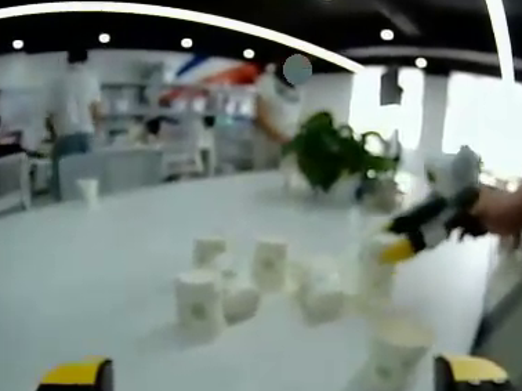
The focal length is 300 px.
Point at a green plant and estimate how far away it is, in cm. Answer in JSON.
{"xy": [329, 152], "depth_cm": 87.0}
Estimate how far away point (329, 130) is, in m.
0.895
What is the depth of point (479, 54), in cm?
292.5
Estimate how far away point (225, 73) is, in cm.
510.0
